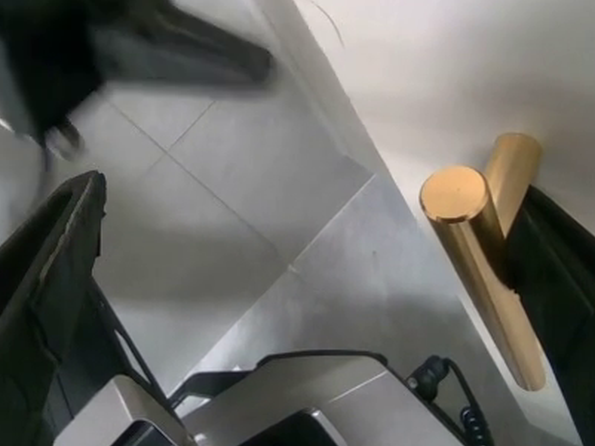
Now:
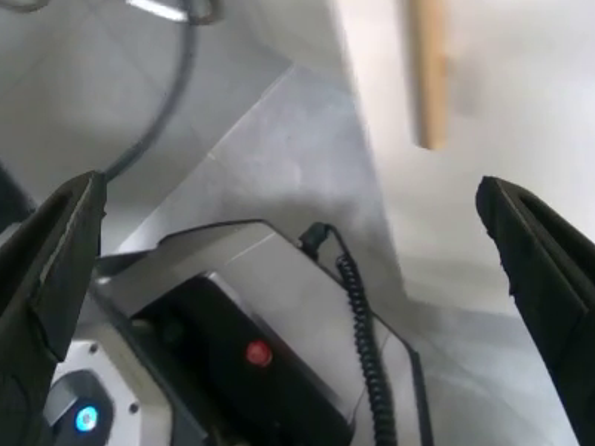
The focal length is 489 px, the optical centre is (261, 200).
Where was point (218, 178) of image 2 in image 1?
[299, 292]
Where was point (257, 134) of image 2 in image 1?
[340, 245]
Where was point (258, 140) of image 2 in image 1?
[341, 252]
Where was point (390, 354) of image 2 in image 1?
out of view
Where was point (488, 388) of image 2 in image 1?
out of view
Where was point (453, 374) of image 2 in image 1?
out of view
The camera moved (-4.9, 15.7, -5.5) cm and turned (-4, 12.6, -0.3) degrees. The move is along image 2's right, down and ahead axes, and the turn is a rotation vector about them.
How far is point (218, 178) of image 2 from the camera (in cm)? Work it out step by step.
Match in image 1: (299, 292)
Lens distortion: small
Corrected for the turn = (299, 292) rotated by (4, -12.6, 0.3) degrees = (191, 257)
Shift in y = 257 - 178 = 79 px
Pixels from centre = 257 - 200 = 57 px
Depth = (focal length · move down - pixels from centre · move ahead) / shift = (489 · 15.7 - 57 · (-5.5)) / 79 = (7677.3 - (-313.5)) / 79 = 7990.8 / 79 = 101.1 cm
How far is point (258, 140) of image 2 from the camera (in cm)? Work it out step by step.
Match in image 1: (341, 252)
Lens distortion: small
Corrected for the turn = (341, 252) rotated by (4, -12.6, 0.3) degrees = (232, 217)
Shift in y = 217 - 140 = 77 px
Pixels from centre = 217 - 200 = 17 px
Depth = (focal length · move down - pixels from centre · move ahead) / shift = (489 · 15.7 - 17 · (-5.5)) / 77 = (7677.3 - (-93.5)) / 77 = 7770.8 / 77 = 100.9 cm
